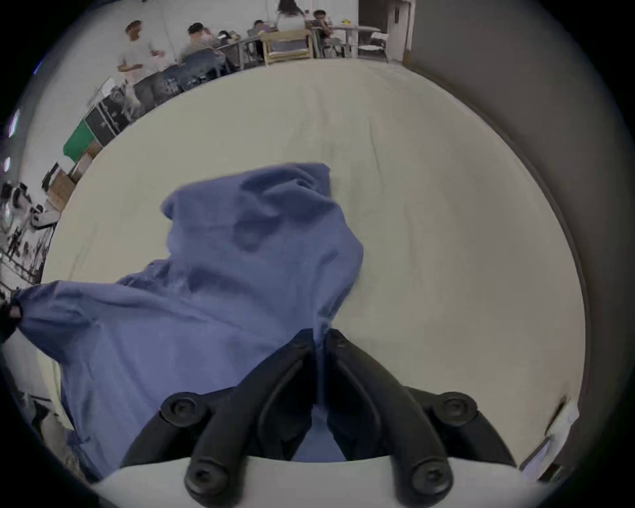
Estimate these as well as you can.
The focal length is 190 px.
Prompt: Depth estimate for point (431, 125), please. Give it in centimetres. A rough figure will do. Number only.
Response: 23

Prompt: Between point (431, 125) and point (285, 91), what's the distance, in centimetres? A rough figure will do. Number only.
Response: 31

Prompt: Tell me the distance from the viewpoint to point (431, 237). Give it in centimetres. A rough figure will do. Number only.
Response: 15

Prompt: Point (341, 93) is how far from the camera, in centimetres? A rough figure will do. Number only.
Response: 29

